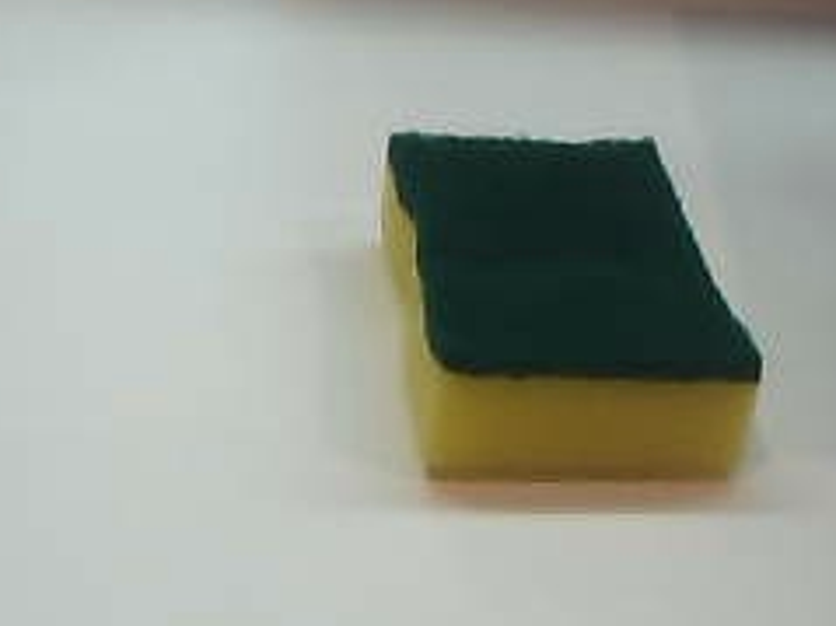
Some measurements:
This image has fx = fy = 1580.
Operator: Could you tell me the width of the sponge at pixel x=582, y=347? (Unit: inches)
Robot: 2.7
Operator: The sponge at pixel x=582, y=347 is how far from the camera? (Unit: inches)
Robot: 13.0
